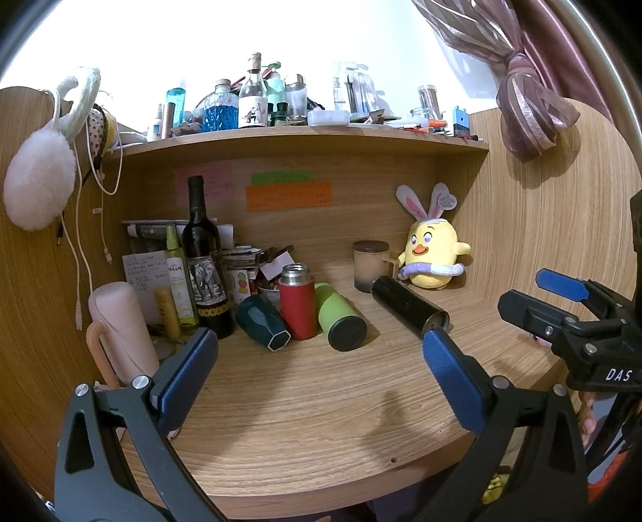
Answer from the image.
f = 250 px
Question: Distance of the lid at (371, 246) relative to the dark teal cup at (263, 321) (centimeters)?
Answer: 32.0 cm

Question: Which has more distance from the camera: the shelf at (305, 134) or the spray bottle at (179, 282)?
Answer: the spray bottle

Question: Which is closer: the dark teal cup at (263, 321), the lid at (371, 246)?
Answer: the dark teal cup

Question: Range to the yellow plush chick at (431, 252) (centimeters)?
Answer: 54.2 cm

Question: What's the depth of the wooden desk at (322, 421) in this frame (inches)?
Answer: 9.7 in

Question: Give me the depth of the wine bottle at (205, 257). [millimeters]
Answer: 376 mm

